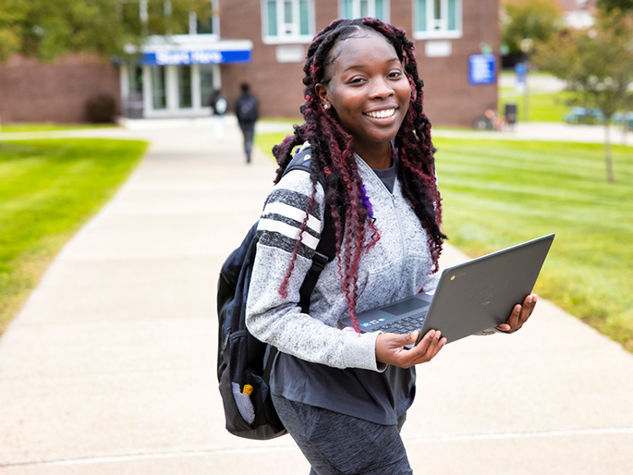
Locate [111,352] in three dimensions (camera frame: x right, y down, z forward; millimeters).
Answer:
(-1365, 767, 5296)

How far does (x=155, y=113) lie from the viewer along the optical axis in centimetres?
3792

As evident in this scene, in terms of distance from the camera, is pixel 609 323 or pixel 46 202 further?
pixel 46 202

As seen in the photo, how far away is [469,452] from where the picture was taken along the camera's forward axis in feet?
12.1

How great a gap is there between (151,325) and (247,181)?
8.60m

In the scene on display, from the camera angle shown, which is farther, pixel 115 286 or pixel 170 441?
pixel 115 286

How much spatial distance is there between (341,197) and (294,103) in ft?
120

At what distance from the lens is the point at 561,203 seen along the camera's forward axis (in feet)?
41.0

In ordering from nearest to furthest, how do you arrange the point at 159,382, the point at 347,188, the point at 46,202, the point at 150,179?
the point at 347,188 → the point at 159,382 → the point at 46,202 → the point at 150,179

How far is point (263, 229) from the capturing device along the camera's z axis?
75.1 inches

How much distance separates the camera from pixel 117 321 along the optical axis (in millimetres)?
5983

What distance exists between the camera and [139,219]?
1041cm

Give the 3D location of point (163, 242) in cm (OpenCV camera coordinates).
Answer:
(-172, 6, 888)

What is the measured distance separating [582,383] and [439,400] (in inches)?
34.5

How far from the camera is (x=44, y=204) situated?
37.9 ft

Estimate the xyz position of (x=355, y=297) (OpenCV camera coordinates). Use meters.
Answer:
(0.10, 0.15, 2.02)

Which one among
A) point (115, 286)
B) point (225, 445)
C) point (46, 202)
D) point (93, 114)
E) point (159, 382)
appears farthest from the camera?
point (93, 114)

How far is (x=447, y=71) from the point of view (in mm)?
36989

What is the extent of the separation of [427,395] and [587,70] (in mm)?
14085

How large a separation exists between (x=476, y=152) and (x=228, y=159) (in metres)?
6.88

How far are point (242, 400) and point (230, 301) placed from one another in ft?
0.91

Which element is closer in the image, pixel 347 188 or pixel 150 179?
pixel 347 188

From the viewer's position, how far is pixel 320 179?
6.39 feet
